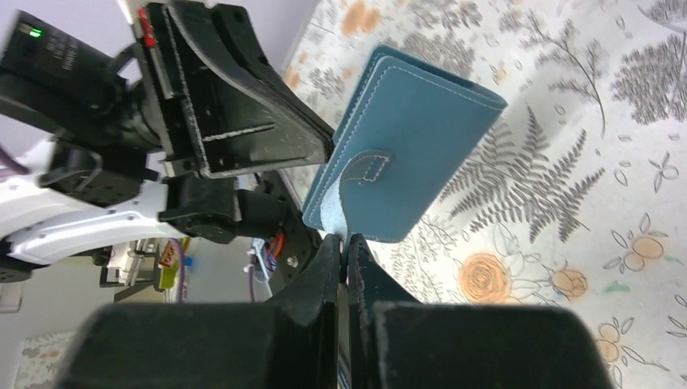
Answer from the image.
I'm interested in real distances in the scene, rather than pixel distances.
| the spot at pixel 565,168 / the spot at pixel 28,271 distance | 0.576 m |
| nearer to lens (the spot at pixel 16,327 / the spot at pixel 565,168) | the spot at pixel 565,168 |
| the spot at pixel 257,68 z-depth | 0.205 m |
| viewer distance to the spot at pixel 377,38 | 0.404 m |
| further back: the spot at pixel 629,245 or the spot at pixel 265,19 | the spot at pixel 265,19 |
